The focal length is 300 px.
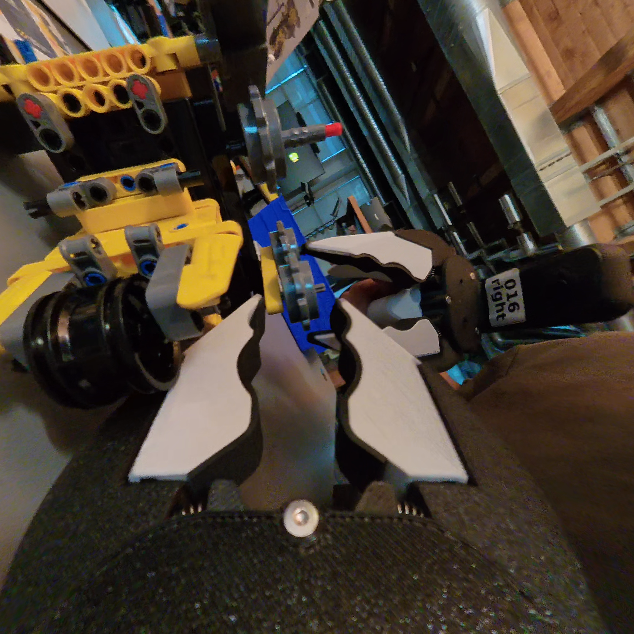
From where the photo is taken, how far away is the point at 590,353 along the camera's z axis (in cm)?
32.3

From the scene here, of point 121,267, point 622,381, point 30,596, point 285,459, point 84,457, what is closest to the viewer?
point 30,596

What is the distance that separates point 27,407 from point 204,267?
0.072 metres

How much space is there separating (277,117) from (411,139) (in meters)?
5.511

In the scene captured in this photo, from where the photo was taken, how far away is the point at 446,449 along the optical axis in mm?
68

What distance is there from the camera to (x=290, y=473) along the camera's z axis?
242 mm

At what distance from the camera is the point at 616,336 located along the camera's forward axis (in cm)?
33.1

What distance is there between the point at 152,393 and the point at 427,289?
202 mm

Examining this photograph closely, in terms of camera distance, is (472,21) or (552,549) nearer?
(552,549)

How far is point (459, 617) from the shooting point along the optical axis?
0.133 feet

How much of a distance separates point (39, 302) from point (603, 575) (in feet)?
0.983

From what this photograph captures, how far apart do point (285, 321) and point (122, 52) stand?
0.474 metres

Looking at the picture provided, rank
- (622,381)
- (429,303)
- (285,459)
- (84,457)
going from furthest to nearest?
(622,381)
(285,459)
(429,303)
(84,457)

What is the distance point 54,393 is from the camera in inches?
2.59

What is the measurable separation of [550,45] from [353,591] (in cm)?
413.0

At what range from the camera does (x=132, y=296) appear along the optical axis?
0.245 feet

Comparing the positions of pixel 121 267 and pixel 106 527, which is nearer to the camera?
pixel 106 527

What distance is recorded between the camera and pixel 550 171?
236.5cm

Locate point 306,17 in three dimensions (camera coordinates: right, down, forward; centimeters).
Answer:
(-1.5, -39.5, 41.2)

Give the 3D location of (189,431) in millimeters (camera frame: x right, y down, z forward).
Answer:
(-31, 28, 69)

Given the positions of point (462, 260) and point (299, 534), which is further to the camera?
point (462, 260)

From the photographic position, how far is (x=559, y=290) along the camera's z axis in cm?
19.1

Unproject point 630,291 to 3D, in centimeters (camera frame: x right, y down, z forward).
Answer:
(17.0, -1.3, 17.0)
